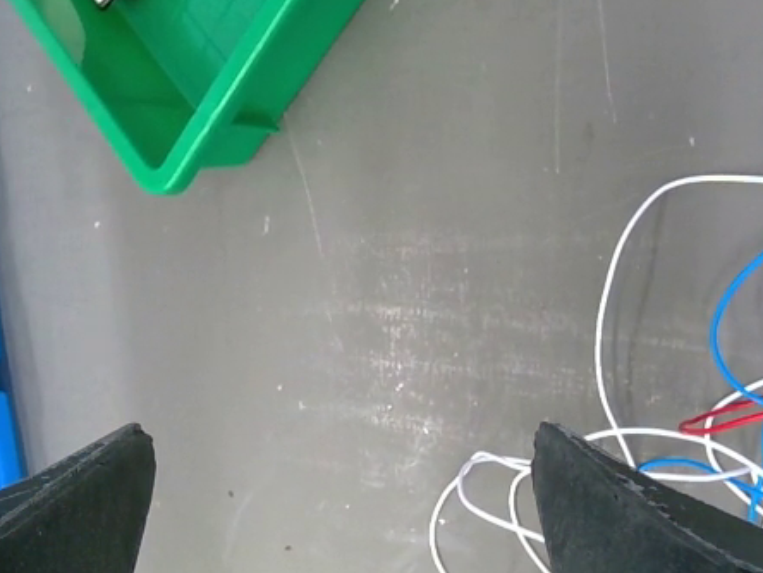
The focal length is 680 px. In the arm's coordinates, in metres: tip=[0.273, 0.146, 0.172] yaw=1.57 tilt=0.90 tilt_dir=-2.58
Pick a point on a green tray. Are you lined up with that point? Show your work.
Green tray: at (189, 67)
Spot straight below the gripper: (556, 348)
Offset right in the picture: about -0.200 m
Offset up in the picture: about 0.134 m
Picture right, in the arm's axes = (cos(yaw), sin(yaw)) = (cos(1.57), sin(1.57)) = (0.001, 1.000)
Picture up, in the arm's axes = (-sin(yaw), cos(yaw)) = (-1.000, 0.001)
Move = offset right * picture right + offset up * picture up = -0.200 * (0.001, 1.000) + 0.134 * (-1.000, 0.001) = (-0.134, -0.200) m
Goal = tip + move = (0.273, 0.146) + (-0.134, -0.200) = (0.139, -0.054) m
Distance to move = sqrt((-0.134)^2 + (-0.200)^2) = 0.241 m
Lined up (within 0.02 m)? 0.241 >= 0.02, so no
